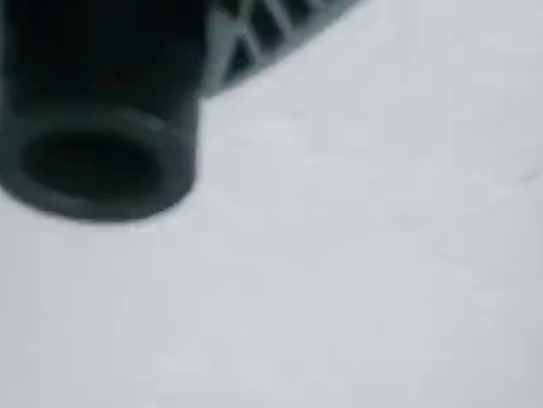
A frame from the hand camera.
From the lens, the black sleeve at 95,71 is about 96 mm away.
The camera depth at the spot at 155,15 is 103 mm.
The spot at 169,23 lies at roughly 104 mm from the camera.
The Euclidean distance from the spot at 90,60 to the black sleeve at 95,71 measures 2 mm.
The camera sees the spot at 65,64 at a depth of 96 mm.
